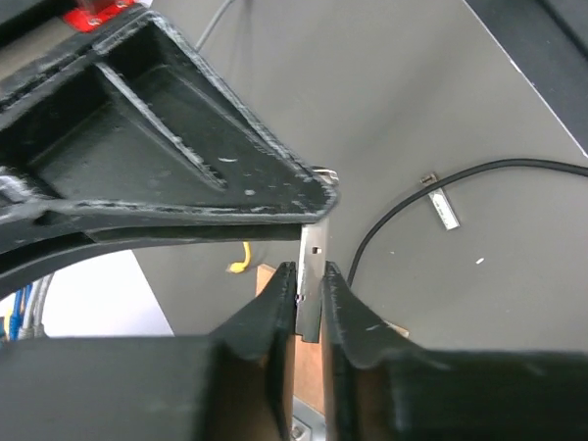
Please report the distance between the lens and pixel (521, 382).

31 mm

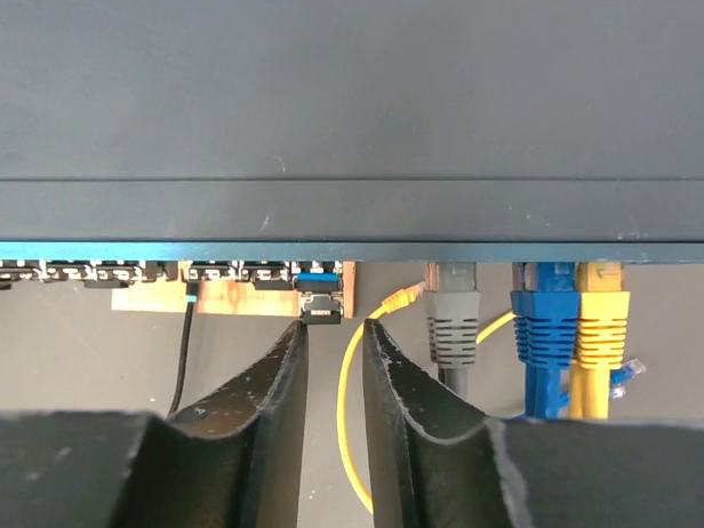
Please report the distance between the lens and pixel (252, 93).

113 mm

